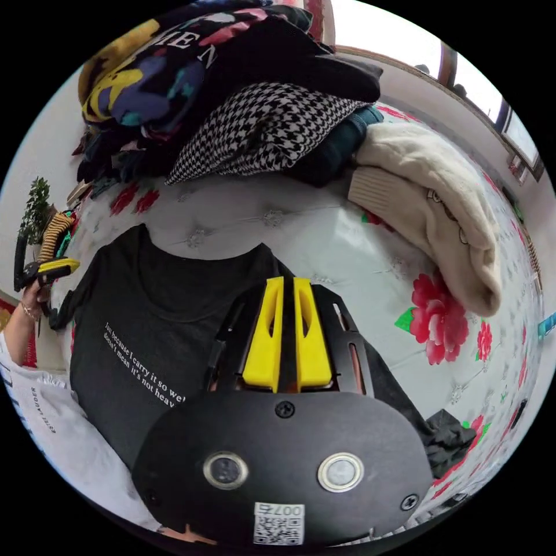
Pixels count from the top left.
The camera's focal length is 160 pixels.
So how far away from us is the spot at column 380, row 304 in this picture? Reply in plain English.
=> Approximately 7.7 inches.
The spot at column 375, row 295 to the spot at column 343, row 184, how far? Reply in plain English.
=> Approximately 8.4 inches.
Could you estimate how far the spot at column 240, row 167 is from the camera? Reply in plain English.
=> Somewhere near 8.5 inches.
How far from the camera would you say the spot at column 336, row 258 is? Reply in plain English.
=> The depth is 8.6 inches.
